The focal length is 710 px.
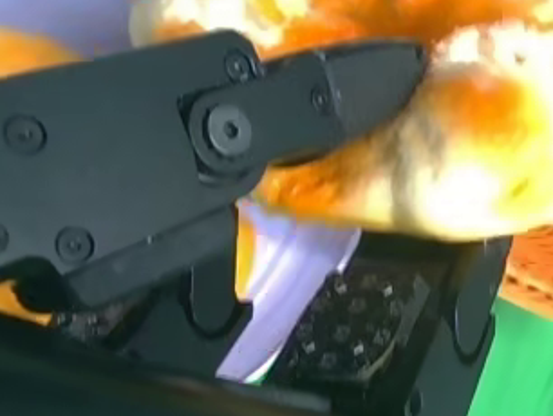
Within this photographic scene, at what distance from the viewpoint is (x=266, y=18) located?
160 millimetres

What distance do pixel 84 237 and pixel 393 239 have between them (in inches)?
2.96

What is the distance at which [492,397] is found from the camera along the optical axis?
376 mm

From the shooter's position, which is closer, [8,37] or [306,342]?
[306,342]

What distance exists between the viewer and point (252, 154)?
111mm

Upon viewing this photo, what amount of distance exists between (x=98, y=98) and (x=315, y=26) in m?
0.076

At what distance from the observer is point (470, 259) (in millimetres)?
140

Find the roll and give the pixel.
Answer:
[429, 37]

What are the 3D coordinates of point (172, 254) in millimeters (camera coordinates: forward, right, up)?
(109, -15, -7)

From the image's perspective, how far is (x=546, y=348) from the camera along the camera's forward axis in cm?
39.1

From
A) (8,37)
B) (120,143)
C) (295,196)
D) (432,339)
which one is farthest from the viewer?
(8,37)

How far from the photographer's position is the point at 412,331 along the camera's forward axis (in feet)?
0.428

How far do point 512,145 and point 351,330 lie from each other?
4.8cm

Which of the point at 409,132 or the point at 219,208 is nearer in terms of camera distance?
the point at 219,208

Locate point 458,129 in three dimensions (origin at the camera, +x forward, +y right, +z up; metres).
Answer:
(0.131, 0.034, 0.015)

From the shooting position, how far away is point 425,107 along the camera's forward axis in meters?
0.135

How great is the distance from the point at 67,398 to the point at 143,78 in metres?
0.048

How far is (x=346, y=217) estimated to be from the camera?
0.150 meters
